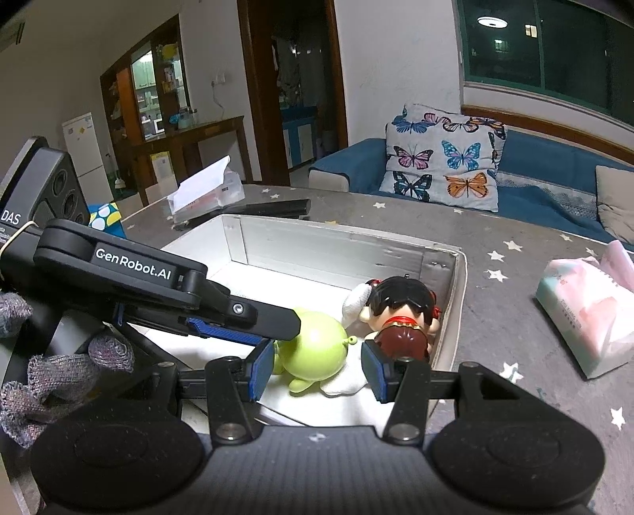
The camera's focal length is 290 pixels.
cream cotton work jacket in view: No.
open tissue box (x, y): [206, 190]
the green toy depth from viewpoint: 18.2 centimetres.
